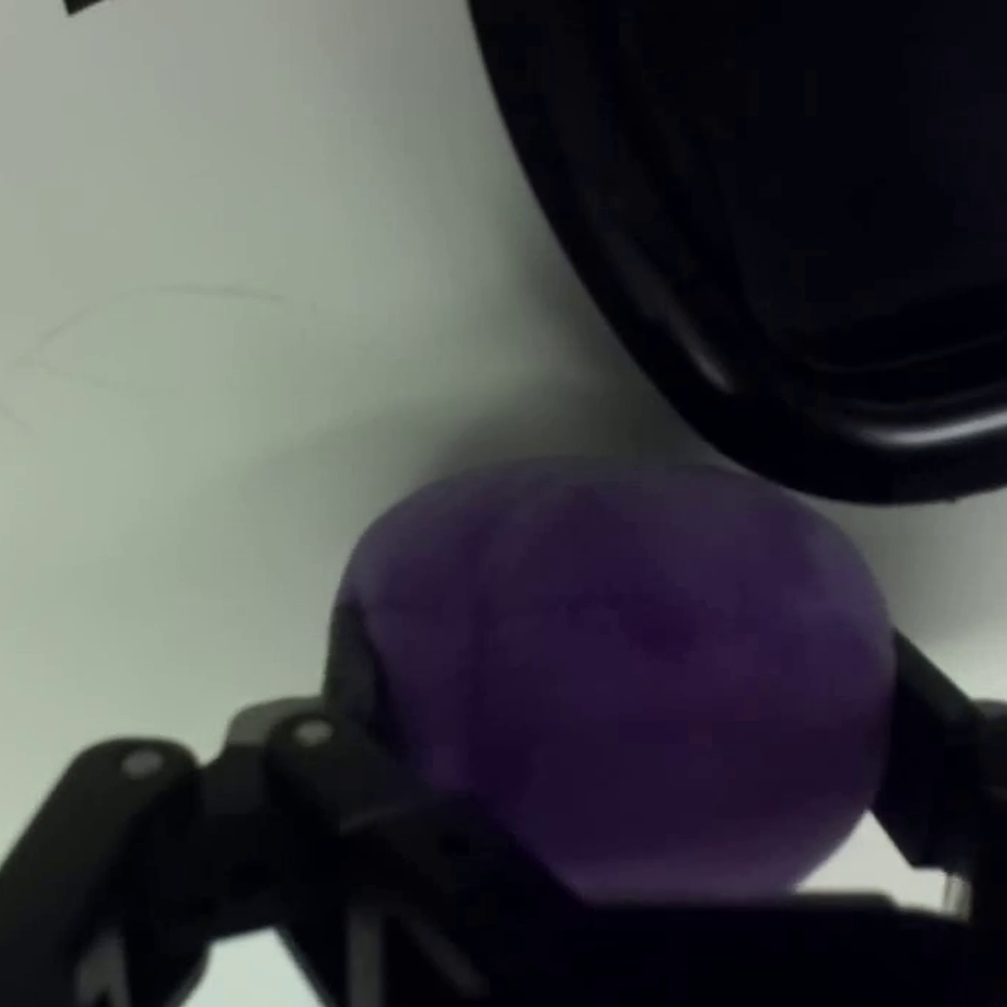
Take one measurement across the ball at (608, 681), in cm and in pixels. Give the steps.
Physical size ≈ 6.3 cm
Edge pixels: (387, 681), (894, 681)
Apparent size = 894 − 387 = 507 px
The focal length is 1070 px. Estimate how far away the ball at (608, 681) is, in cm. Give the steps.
Depth = focal length × physical size ÷ apparent size = 1070 × 6.3 ÷ 507 = 13.3 cm
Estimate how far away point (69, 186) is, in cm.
19.3
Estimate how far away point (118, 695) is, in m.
0.211
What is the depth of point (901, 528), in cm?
17.6
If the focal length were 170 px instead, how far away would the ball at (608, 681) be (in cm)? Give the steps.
Depth = focal length × physical size ÷ apparent size = 170 × 6.3 ÷ 507 = 2.1 cm
